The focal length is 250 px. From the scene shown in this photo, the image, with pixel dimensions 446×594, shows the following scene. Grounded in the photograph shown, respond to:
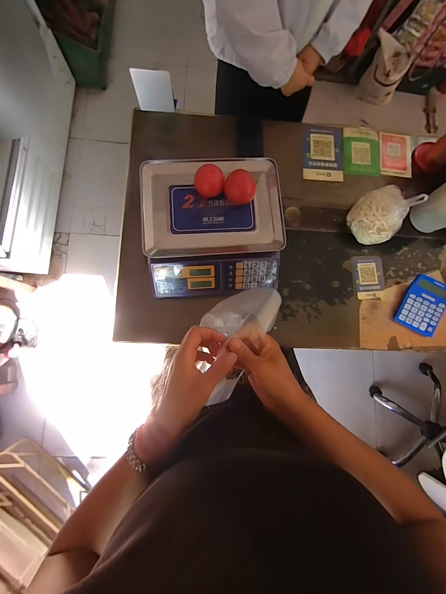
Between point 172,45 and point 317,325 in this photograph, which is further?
point 172,45

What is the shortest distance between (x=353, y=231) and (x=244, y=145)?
1.957 ft

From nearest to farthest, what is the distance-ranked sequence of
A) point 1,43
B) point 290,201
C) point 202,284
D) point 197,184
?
point 197,184
point 202,284
point 290,201
point 1,43

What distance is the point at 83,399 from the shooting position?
159.3 cm

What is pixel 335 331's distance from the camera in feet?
2.294

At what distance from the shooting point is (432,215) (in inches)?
27.18

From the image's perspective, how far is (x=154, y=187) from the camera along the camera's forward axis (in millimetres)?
585

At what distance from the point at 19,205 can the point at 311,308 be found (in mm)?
1296

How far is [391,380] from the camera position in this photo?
144.7 centimetres

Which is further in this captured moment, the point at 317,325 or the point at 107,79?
the point at 107,79

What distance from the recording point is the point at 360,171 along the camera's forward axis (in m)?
0.764

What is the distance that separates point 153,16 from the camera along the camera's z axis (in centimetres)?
141.9

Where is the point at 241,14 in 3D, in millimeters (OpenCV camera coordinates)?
(44, -666, 587)

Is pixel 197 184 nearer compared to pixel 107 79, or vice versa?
pixel 197 184

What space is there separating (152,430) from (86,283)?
1.381 m

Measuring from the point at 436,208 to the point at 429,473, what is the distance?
1071 mm

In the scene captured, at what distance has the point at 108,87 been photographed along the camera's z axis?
1.539 metres

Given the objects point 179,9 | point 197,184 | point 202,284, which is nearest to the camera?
point 197,184

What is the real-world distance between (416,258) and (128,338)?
86.2 cm

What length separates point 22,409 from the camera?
1360 millimetres

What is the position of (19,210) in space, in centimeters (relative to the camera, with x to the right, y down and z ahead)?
(-90.3, -38.2, 110.2)

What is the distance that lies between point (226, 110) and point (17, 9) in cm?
108.3

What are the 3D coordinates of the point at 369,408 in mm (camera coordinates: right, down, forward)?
(821, 625, 1396)
